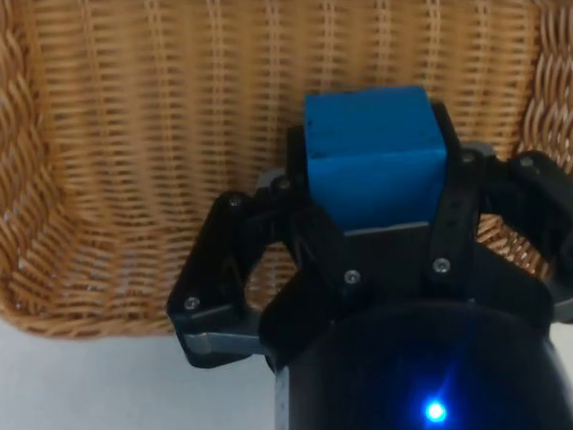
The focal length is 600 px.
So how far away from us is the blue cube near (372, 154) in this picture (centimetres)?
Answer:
Around 18.0 centimetres.
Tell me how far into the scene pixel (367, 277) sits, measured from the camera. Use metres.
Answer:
Around 0.133 metres.
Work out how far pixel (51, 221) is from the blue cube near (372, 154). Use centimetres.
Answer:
Around 19.7 centimetres.
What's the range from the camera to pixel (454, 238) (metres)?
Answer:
Around 0.143 metres.
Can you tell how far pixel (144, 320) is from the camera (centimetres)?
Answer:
Around 30.2 centimetres.
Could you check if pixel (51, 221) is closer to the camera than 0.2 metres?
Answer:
No.
